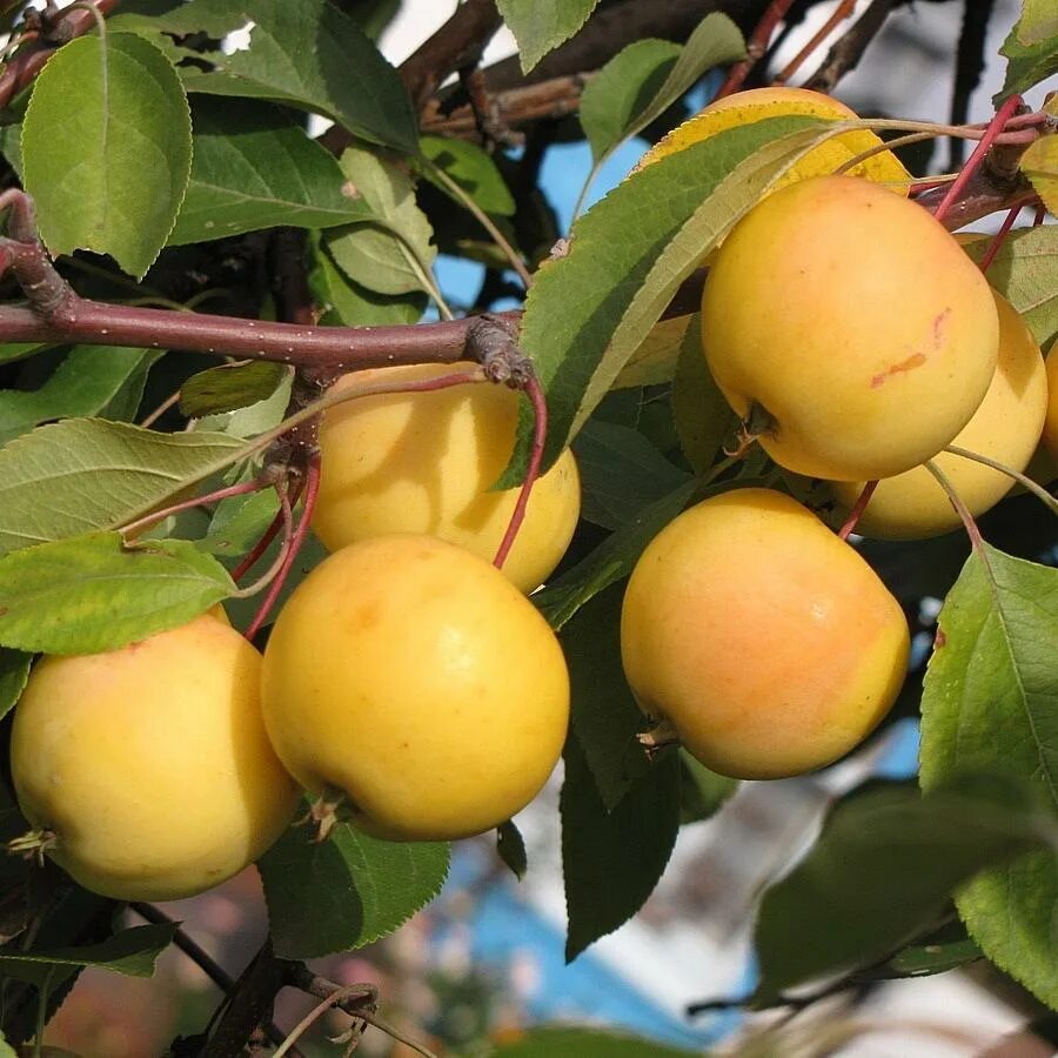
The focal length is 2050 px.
(1) Give an estimate of the distance between the shaded leaf at pixel (x=884, y=874) and the ripe yellow apple at pixel (x=415, y=688). I need it in cm. Format: JSON
Solution: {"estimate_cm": 9.4}
(2) Give an estimate of the distance between the apple stem at pixel (x=533, y=466) and the dark green leaf at pixel (x=641, y=266). I need it in cm. Format: JSON
Solution: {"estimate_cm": 4.2}
(3) Across, is the ripe yellow apple at pixel (x=415, y=688) bigger than 10 centimeters? Format: JSON
Solution: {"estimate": false}
(4) In terms of distance to the camera, which is greater: the shaded leaf at pixel (x=884, y=874) or the apple stem at pixel (x=533, y=466)? Format: JSON
Solution: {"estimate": "apple stem"}
